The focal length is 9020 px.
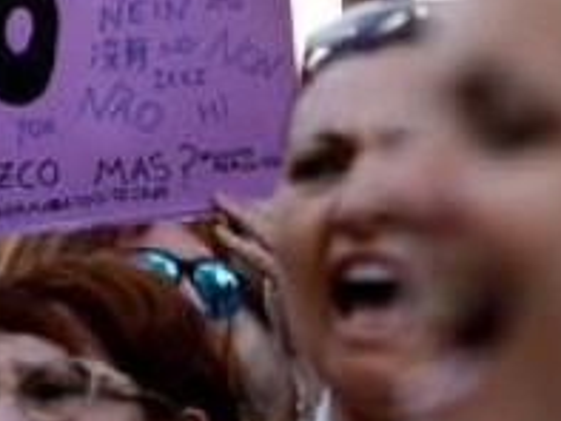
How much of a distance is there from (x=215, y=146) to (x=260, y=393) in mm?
472

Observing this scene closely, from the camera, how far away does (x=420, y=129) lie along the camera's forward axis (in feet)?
18.1

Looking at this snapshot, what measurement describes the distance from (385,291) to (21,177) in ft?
12.3

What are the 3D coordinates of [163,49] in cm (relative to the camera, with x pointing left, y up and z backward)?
(16, 22, -1221)

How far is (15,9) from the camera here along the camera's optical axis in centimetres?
1220

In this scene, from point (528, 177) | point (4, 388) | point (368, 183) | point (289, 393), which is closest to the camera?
point (528, 177)

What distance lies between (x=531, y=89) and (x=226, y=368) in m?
4.98

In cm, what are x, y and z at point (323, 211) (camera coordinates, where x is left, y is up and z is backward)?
(-4, 0, -840)

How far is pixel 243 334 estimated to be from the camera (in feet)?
39.2

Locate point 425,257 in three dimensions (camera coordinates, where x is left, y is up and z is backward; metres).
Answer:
(-0.09, -0.03, -5.41)

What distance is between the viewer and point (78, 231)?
40.3 ft

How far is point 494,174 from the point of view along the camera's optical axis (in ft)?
17.3

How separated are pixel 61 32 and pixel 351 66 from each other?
141 inches

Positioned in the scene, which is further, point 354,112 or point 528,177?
point 354,112

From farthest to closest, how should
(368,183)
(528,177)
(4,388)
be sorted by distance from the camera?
(4,388) → (368,183) → (528,177)

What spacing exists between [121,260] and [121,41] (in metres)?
1.66

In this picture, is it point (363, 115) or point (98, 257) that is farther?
point (98, 257)

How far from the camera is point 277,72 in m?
12.2

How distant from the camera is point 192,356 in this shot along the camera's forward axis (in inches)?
401

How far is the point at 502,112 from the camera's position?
5.32 meters

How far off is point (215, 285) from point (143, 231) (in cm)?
83

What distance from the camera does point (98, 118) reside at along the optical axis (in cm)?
1215
